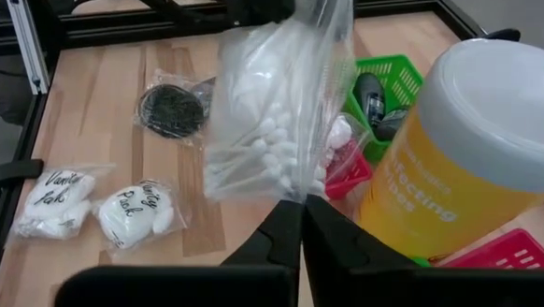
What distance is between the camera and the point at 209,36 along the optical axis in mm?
555

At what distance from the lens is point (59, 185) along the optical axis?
33.9cm

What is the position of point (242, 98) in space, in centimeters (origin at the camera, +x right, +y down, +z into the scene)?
(-1.1, -2.0, 10.9)

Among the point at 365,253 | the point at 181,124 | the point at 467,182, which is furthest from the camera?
the point at 181,124

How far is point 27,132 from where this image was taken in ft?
1.353

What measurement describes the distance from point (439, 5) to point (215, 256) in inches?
25.53

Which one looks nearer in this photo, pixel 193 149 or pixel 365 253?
pixel 365 253

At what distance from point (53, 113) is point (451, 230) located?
20.00 inches

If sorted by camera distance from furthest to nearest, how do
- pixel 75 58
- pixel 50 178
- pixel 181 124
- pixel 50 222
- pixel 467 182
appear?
pixel 75 58 → pixel 181 124 → pixel 50 178 → pixel 50 222 → pixel 467 182

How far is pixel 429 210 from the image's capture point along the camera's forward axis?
21.5cm

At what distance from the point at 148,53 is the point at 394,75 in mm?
408

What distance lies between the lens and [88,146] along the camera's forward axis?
15.81 inches

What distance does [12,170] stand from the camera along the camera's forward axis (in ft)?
1.199

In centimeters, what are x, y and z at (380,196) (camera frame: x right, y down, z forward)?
(9.4, 3.7, 26.2)

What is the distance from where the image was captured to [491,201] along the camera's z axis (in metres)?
0.182

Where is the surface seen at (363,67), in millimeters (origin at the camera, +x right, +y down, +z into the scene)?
(134, -126, 443)

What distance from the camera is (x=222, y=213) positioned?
354mm

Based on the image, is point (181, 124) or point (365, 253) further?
point (181, 124)

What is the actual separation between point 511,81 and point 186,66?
0.444m

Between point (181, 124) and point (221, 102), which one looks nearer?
point (221, 102)

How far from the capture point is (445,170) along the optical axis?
18.4 cm

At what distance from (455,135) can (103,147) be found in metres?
0.402

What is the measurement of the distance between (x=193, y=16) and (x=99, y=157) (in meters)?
0.306
